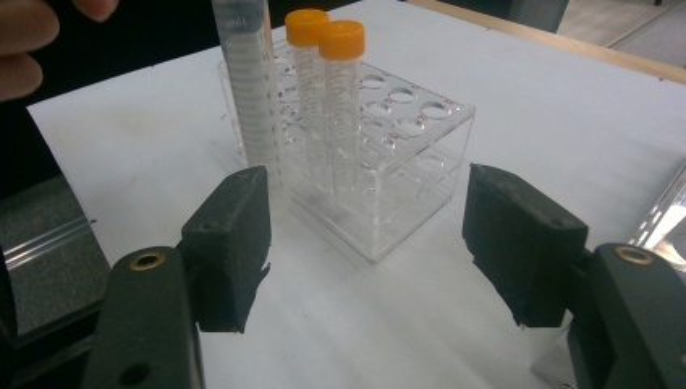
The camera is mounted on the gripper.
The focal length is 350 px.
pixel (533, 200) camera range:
79 millimeters
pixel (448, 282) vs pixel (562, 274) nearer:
pixel (562, 274)
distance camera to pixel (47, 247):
1025 millimeters
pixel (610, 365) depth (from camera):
60 millimeters
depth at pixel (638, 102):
329 millimeters
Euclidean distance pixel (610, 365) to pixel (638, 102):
374 millimeters
